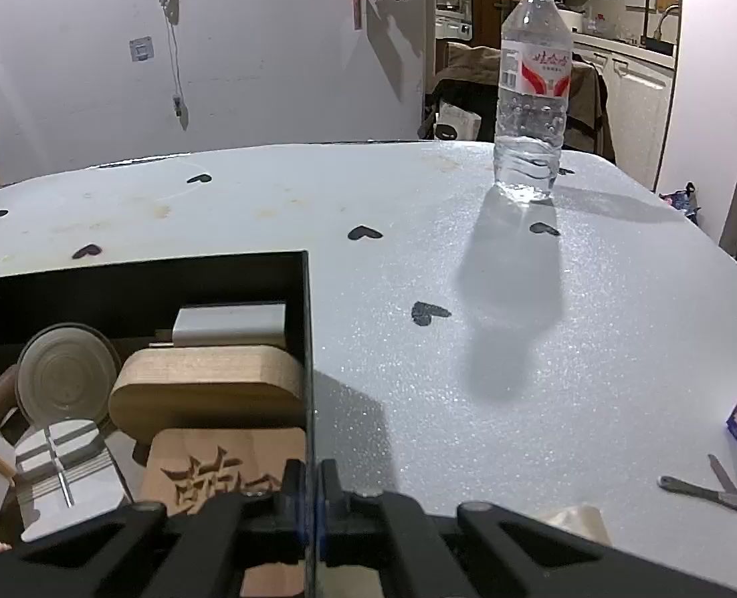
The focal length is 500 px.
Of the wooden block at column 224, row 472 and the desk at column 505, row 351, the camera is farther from the desk.
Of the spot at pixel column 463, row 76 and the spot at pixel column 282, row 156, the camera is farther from the spot at pixel column 463, row 76.
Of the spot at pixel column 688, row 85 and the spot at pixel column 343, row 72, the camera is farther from the spot at pixel column 688, row 85.
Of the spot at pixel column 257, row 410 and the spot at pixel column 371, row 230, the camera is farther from the spot at pixel column 371, row 230.
